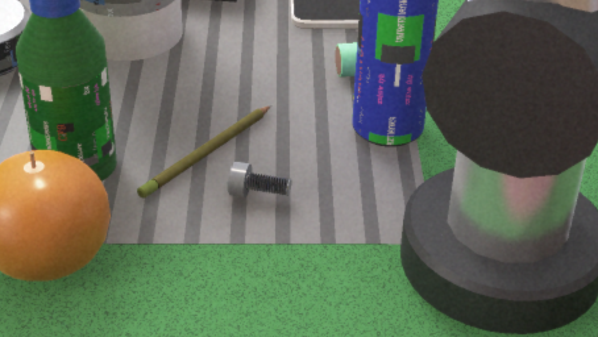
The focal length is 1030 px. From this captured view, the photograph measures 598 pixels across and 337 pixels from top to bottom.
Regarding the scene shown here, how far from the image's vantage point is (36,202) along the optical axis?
0.58 meters

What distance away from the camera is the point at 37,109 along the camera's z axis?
66.3cm

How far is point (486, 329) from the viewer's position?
0.60m

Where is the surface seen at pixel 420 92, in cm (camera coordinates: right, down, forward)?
(8.5, -5.3, 71.8)

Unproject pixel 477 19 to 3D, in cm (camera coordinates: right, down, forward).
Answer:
(8.7, -7.3, 49.8)

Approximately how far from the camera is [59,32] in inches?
25.05

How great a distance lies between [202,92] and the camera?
793 mm

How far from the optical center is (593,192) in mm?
707

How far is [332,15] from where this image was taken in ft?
2.87

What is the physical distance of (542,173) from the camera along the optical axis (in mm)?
531

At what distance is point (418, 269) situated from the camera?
0.61 metres

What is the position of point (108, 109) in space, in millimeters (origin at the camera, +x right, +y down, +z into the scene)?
(-125, -39, 686)
